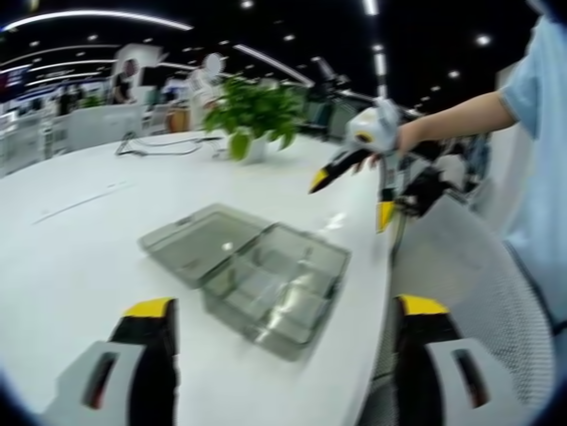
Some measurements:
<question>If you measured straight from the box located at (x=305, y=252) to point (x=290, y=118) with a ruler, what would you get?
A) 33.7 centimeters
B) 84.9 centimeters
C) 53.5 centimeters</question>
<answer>C)</answer>
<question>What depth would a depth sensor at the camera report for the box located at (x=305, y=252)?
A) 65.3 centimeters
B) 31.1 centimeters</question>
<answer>B)</answer>
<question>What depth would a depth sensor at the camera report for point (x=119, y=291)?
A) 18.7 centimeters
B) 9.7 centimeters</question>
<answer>A)</answer>
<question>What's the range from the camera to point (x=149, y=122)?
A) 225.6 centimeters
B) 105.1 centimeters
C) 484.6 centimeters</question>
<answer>A)</answer>
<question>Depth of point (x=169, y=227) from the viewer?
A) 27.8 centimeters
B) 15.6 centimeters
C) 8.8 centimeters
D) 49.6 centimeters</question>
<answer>A)</answer>
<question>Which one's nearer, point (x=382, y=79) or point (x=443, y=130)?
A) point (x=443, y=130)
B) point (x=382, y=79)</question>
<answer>A)</answer>
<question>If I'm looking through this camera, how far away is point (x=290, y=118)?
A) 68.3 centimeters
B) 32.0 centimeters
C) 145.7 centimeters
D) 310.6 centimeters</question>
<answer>A)</answer>
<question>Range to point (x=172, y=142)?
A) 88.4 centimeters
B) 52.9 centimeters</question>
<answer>A)</answer>
